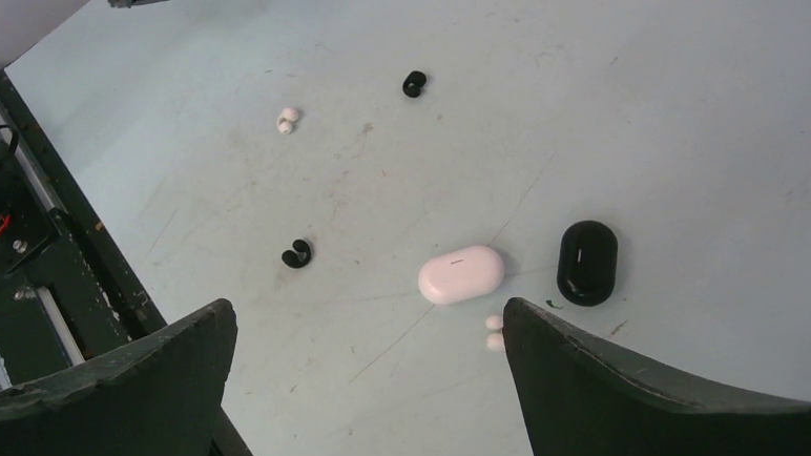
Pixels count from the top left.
black C-shaped bud (x, y) ... column 296, row 253
white bud position in the image ... column 288, row 116
shut white case in frame ... 1.
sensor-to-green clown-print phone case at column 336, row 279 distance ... Green clown-print phone case not found.
